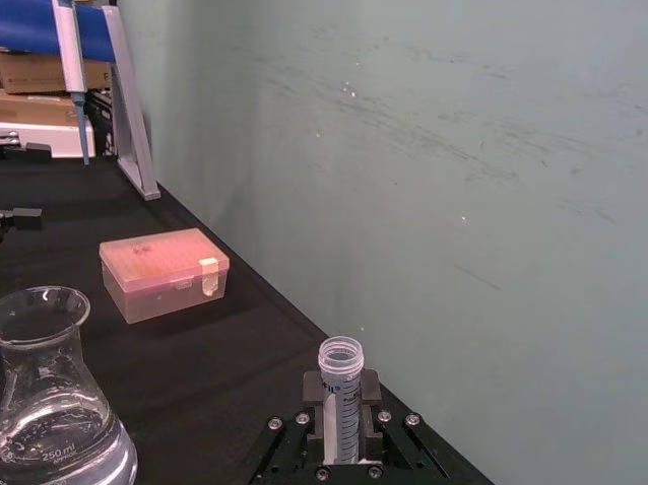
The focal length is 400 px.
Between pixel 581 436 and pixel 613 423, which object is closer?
pixel 613 423

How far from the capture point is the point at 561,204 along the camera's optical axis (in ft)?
1.865

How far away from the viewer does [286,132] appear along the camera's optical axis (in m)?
0.965

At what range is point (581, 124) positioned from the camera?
1.742 ft

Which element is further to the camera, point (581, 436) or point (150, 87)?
point (150, 87)

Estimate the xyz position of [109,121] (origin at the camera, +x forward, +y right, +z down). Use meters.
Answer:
(1.507, -0.816, -0.462)

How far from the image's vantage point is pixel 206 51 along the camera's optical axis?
1145 millimetres

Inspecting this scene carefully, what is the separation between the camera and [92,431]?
0.766ft

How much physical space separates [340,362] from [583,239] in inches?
21.42

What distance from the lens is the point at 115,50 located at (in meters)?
0.567

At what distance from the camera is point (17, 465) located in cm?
20.8

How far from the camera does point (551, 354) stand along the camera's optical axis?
621 mm

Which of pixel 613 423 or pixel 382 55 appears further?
pixel 382 55

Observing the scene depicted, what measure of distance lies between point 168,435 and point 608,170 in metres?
0.590

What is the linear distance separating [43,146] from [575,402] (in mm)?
762

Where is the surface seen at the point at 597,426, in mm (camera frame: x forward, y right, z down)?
(593, 409, 276)

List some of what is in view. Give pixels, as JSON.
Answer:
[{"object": "beaker", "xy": [55, 404]}]

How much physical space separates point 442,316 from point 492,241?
18.1 centimetres
